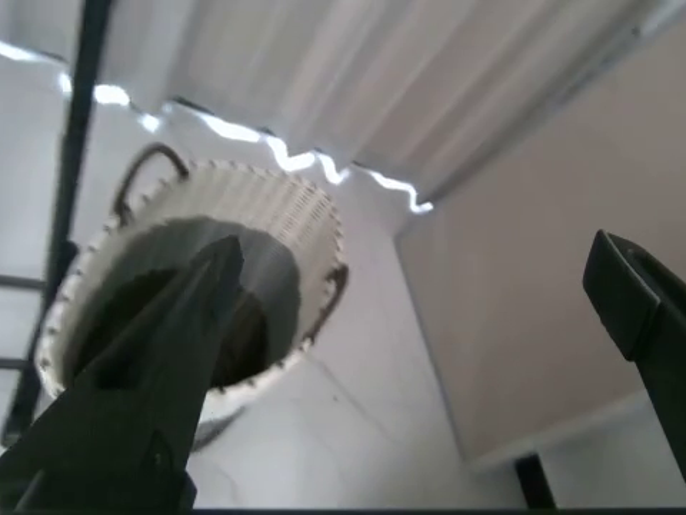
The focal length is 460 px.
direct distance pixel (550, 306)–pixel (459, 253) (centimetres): 34.6
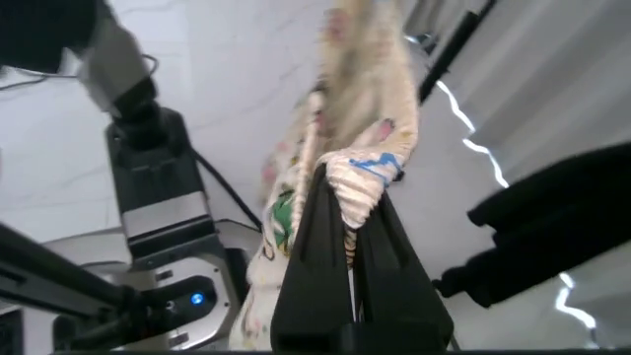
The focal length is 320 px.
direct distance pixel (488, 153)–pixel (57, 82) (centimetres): 190.7
